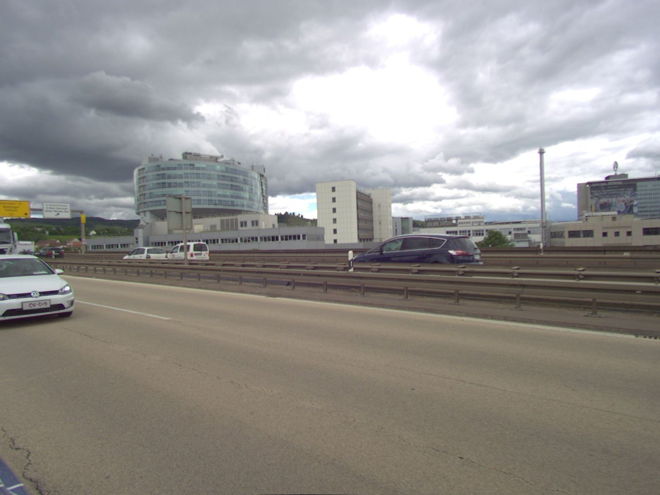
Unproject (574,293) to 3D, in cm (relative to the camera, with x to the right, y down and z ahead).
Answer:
(456, 84, 797)

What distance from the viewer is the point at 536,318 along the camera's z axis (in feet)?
25.8

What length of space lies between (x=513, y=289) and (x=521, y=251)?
3.52 m

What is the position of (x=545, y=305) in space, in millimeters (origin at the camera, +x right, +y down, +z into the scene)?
(4590, 1194, 9042)

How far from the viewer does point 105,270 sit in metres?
22.3

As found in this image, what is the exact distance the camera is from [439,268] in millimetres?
11134

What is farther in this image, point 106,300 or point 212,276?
point 212,276

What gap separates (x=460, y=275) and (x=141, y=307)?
8.46m

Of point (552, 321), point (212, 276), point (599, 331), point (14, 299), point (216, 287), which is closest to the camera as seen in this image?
point (599, 331)

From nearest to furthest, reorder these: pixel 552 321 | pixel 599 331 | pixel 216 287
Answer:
pixel 599 331, pixel 552 321, pixel 216 287

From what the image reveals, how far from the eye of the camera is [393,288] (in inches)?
454

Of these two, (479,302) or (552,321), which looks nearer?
(552,321)

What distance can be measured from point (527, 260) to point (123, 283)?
15.5 meters

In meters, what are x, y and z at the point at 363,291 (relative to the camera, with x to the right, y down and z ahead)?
(0.91, 1.16, 11.34)

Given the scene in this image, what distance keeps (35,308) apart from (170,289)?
487cm

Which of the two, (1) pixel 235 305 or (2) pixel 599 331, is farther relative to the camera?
(1) pixel 235 305

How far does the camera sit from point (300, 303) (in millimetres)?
10496

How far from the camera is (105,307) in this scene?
10349 mm

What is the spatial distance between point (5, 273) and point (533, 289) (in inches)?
468

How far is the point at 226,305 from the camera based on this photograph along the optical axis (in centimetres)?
1027

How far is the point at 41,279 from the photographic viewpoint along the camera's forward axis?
9680mm

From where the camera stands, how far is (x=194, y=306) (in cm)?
1028

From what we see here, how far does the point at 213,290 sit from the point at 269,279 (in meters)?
2.04
